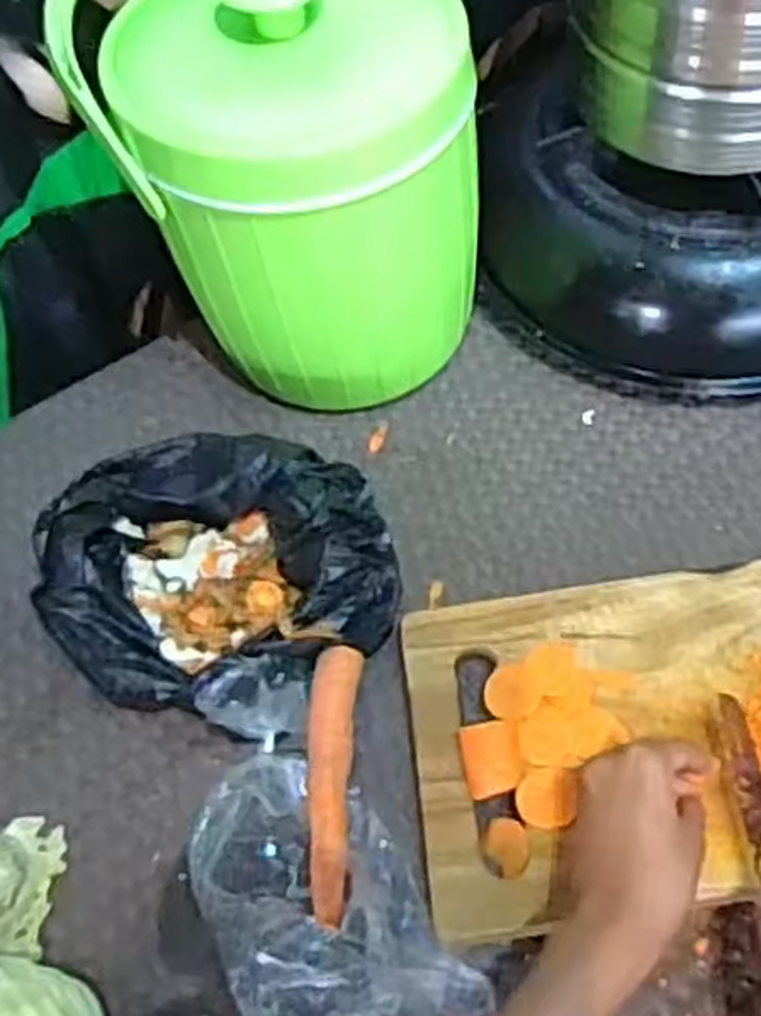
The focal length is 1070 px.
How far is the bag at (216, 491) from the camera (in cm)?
67.3
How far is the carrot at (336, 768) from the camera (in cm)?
61.3
